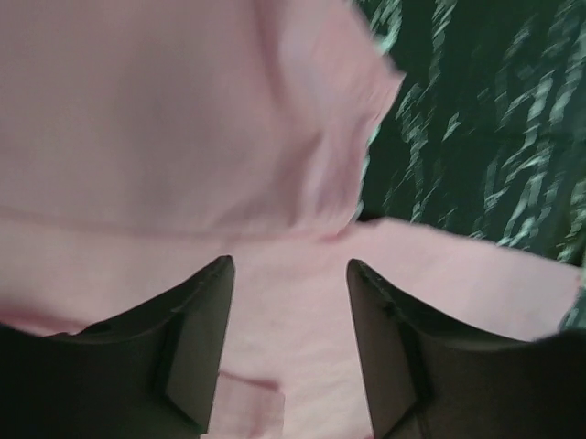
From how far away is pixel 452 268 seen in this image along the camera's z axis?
0.958 feet

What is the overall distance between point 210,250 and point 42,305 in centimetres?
7.5

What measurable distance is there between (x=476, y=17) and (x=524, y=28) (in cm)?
5.2

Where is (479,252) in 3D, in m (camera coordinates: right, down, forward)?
(0.159, 0.026, 0.306)

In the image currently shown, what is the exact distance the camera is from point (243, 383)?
0.218m

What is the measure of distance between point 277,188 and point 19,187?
0.110 m

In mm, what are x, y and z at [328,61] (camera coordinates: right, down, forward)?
(17, -82, 180)

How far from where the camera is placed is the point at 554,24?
26.3cm

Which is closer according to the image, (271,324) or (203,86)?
(203,86)

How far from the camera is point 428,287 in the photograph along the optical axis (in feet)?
0.927

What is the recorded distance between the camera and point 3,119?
12.7cm

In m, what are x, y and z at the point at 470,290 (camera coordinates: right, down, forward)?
(0.157, 0.060, 0.316)

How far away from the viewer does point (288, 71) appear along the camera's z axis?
0.565ft

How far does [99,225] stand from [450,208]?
23.3 cm

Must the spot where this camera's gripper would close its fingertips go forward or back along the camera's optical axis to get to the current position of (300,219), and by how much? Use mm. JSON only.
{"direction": "forward", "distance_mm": 47}

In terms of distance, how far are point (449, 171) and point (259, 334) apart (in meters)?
0.173

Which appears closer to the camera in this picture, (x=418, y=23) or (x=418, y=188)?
(x=418, y=23)

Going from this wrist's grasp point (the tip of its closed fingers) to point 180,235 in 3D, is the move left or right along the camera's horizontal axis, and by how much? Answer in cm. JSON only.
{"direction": "left", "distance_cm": 5.2}

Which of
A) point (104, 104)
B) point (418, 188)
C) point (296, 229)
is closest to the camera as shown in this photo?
point (104, 104)

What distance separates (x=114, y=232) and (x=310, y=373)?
16.1cm

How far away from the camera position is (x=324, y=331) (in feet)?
0.783

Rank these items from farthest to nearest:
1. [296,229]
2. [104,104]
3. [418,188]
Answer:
1. [418,188]
2. [296,229]
3. [104,104]

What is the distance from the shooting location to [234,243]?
7.29 inches

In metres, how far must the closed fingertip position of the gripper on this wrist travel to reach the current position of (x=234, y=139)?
0.069

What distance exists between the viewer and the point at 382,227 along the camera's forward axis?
23.5cm

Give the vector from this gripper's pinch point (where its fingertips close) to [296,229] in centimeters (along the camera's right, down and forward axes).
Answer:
(0.3, -1.6, 5.0)

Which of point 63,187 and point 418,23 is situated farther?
point 418,23
